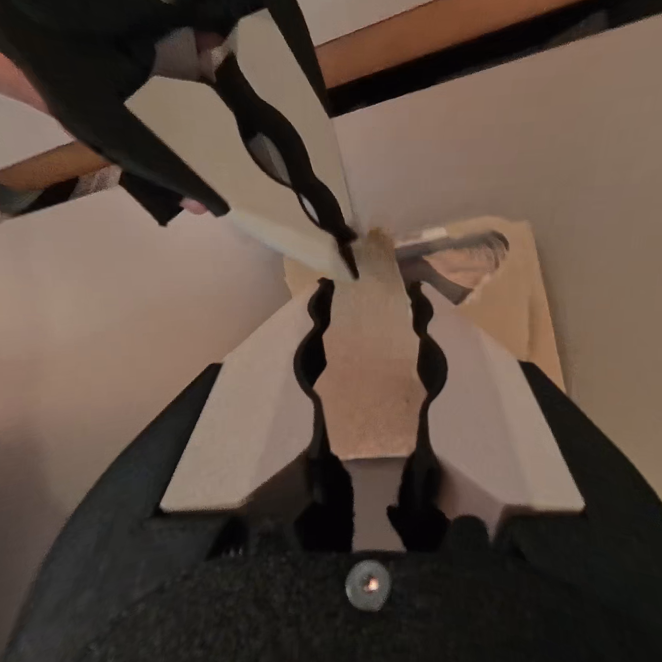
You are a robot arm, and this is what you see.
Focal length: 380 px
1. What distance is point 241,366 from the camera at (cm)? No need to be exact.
10 cm.
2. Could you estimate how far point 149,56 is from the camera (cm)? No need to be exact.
12 cm.
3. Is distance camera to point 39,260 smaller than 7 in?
No.
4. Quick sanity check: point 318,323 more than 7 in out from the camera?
No.
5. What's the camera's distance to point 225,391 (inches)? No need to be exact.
4 in.
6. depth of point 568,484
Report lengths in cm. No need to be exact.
6 cm.
